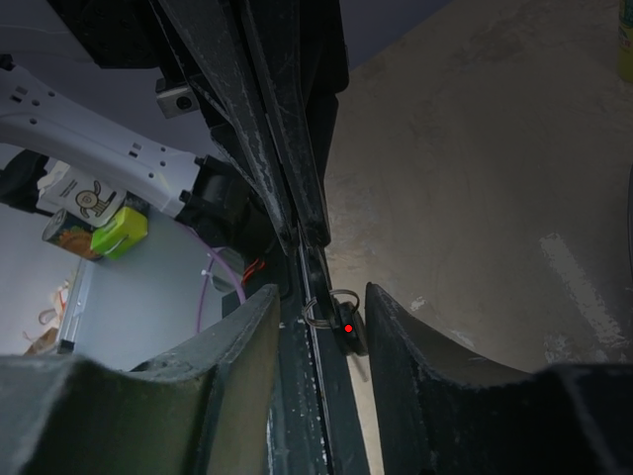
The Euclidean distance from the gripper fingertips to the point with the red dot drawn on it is 2.1 centimetres.
